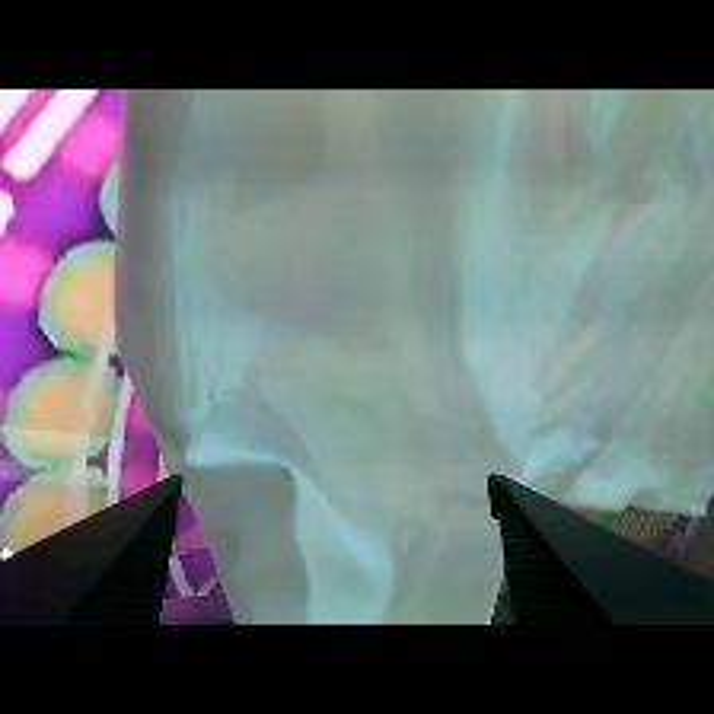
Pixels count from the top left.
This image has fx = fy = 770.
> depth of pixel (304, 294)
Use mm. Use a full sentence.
The distance between the lens and pixel (304, 294) is 284 millimeters.
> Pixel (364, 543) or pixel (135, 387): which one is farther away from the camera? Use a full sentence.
From the camera's viewpoint, the farther of pixel (364, 543) and pixel (135, 387) is pixel (364, 543).
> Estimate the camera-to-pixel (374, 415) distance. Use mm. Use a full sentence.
From where the picture was taken, pixel (374, 415) is about 332 millimeters away.
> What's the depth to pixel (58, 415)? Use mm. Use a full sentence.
The distance between the lens and pixel (58, 415) is 232 millimeters.
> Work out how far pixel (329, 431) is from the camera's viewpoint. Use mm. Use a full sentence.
The camera is separated from pixel (329, 431) by 317 millimeters.
